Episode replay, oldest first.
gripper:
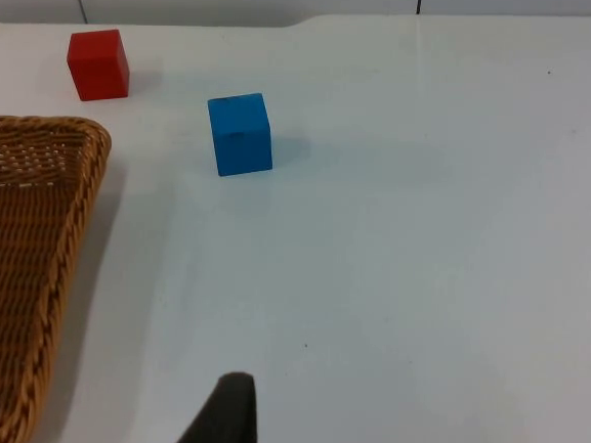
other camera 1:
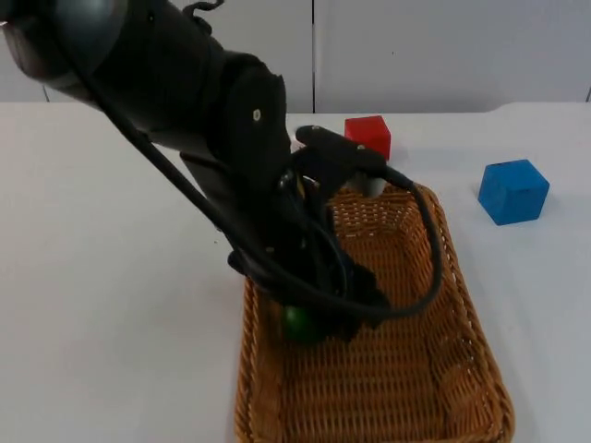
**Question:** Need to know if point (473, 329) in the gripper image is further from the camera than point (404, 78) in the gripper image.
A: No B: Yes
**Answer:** A

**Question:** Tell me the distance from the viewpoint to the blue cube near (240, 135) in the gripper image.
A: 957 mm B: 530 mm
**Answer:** B

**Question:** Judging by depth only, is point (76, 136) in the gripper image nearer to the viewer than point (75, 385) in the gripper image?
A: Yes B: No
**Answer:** B

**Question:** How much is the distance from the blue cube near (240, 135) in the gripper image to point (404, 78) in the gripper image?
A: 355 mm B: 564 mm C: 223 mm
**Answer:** C

